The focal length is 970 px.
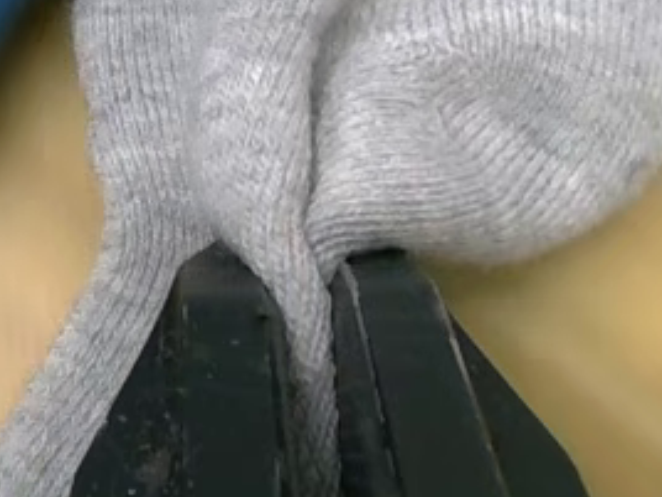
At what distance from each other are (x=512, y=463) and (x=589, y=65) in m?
0.046

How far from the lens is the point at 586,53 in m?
0.100

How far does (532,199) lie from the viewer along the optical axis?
0.324 ft

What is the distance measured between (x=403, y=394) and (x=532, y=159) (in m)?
0.036

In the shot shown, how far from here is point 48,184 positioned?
113 mm

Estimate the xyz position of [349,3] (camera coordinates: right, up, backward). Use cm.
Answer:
(0.2, 2.5, -9.8)

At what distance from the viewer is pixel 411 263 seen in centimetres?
8.5

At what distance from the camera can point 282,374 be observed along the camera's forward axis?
0.243 ft

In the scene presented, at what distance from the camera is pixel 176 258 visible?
96 mm

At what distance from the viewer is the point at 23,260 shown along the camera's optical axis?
111 millimetres

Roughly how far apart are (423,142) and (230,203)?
0.066 ft

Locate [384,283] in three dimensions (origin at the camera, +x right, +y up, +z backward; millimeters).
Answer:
(4, -3, -81)

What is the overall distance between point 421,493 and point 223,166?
0.036m

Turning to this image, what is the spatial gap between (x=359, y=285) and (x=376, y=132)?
0.74 inches

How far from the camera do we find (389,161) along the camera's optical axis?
3.62 inches

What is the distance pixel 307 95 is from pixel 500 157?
2.0 cm

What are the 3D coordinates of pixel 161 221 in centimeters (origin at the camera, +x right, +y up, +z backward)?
(-1.7, 0.3, -9.7)

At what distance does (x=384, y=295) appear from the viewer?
8.0 centimetres
